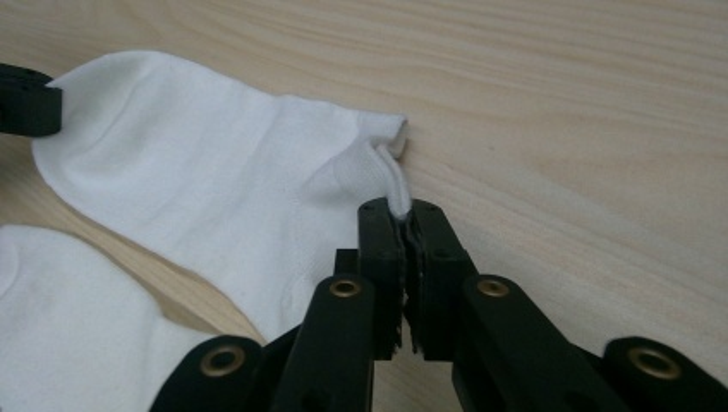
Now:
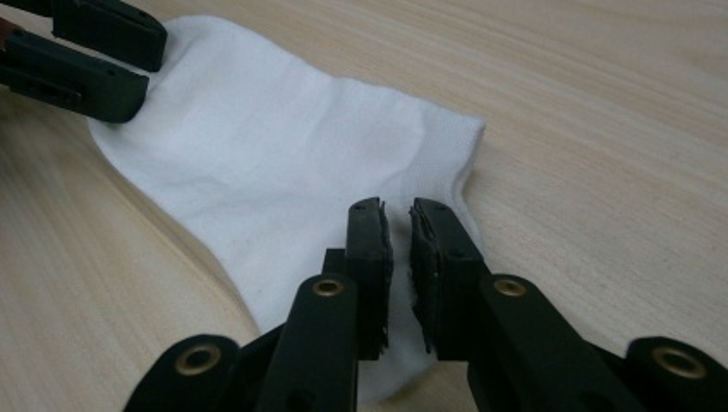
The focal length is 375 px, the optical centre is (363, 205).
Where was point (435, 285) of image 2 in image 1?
on the gripper
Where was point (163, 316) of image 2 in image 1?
out of view
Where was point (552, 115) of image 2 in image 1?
hidden
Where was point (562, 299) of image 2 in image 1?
out of view
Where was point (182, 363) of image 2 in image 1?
on the gripper
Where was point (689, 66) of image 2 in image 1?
[538, 173]
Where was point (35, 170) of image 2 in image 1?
out of view
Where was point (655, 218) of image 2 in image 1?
hidden
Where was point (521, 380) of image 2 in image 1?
on the gripper
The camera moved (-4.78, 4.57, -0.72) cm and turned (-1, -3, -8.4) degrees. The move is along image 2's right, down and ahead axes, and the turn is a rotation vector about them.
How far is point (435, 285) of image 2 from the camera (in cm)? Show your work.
Same point in image 1: it moves with the camera, so can't triangulate
Depth ≈ 7.4 cm
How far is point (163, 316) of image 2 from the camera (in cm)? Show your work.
Same point in image 1: out of view, so can't triangulate
Depth ≈ 12.3 cm
